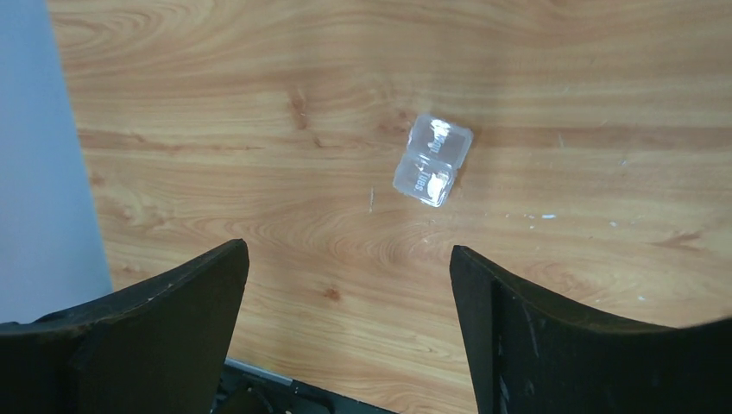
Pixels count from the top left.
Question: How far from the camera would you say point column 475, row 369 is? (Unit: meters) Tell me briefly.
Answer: Close to 0.114m.

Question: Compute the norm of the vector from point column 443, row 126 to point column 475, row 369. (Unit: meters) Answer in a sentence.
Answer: That's roughly 0.170m.

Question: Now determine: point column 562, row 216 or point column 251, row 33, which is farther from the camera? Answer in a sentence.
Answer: That's point column 251, row 33.

